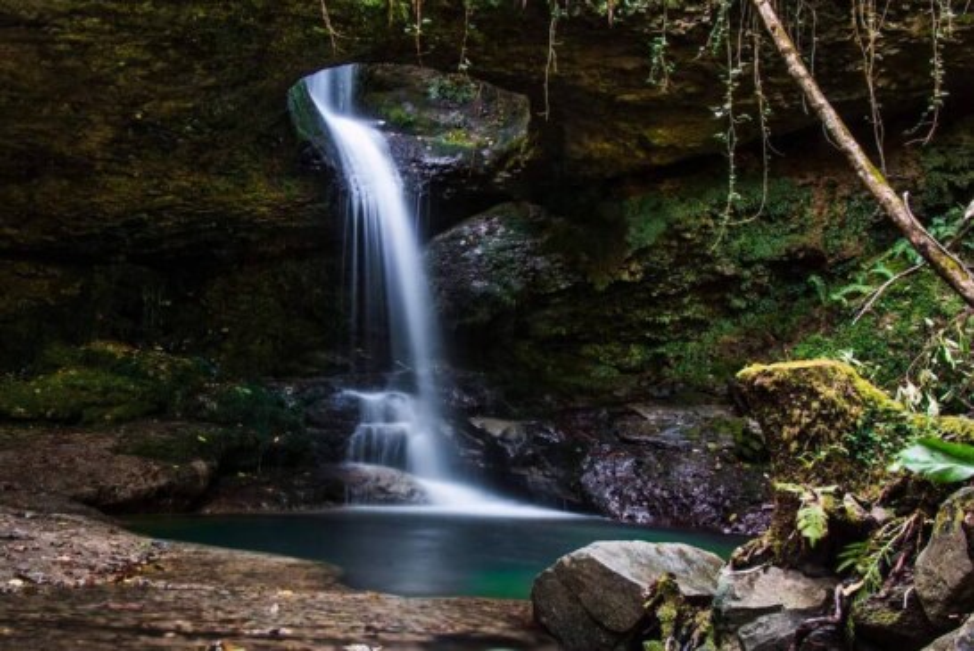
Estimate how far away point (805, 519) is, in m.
3.01
